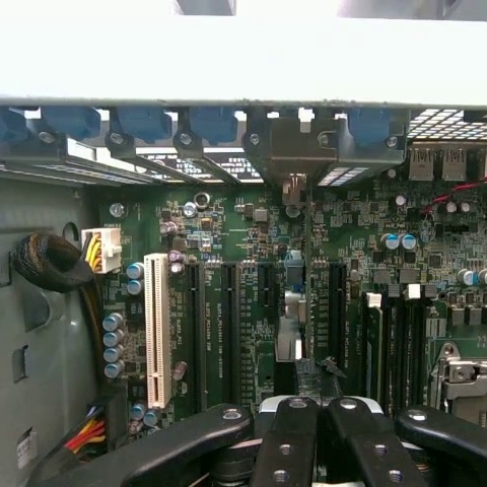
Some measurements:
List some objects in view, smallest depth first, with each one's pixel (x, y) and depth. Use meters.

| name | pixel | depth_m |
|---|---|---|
| blue plastic clip | [150, 125] | 0.106 |
| blue plastic clip | [217, 125] | 0.107 |
| blue plastic clip | [80, 123] | 0.108 |
| blue plastic clip | [367, 127] | 0.108 |
| black cable bundle | [47, 261] | 0.170 |
| white power connector | [110, 253] | 0.212 |
| white PCI slot | [158, 367] | 0.222 |
| blue capacitor | [409, 242] | 0.225 |
| blue capacitor | [114, 321] | 0.225 |
| blue capacitor | [113, 354] | 0.225 |
| blue capacitor | [112, 370] | 0.226 |
| black memory slot | [194, 277] | 0.226 |
| black memory slot | [337, 271] | 0.228 |
| blue capacitor | [137, 411] | 0.229 |
| black memory slot | [401, 332] | 0.233 |
| black memory slot | [231, 355] | 0.233 |

